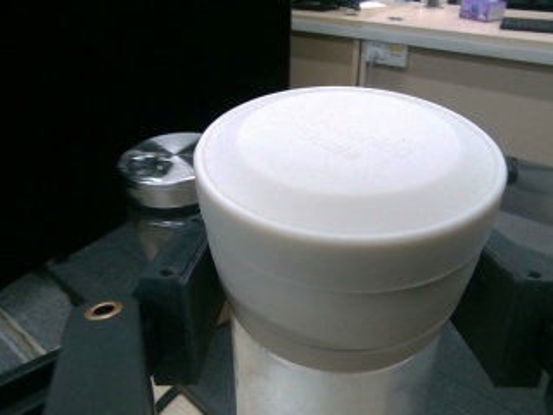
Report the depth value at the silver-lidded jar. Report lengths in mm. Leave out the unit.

170

